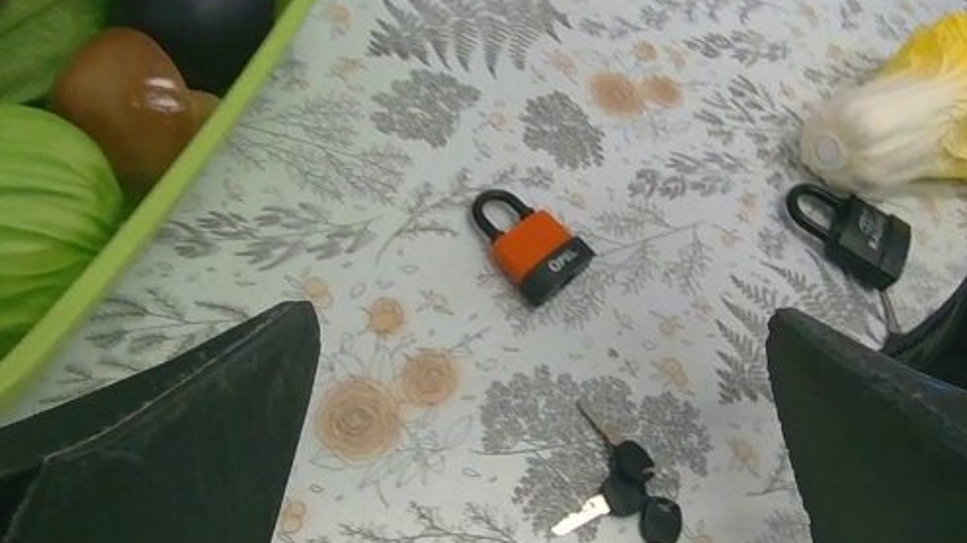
To reach the black padlock near x=864, y=237, the orange OPEL padlock near x=538, y=252 would have to move horizontally in the image, toward the right.
To get the key near x=661, y=516 to the position of the orange OPEL padlock near x=538, y=252, move it in camera terms 6.3 cm to the left, 13.3 cm up and 3.3 cm forward.
Looking at the image, the black padlock near x=864, y=237 is positioned relative to the key near x=661, y=516 in this vertical direction: up.
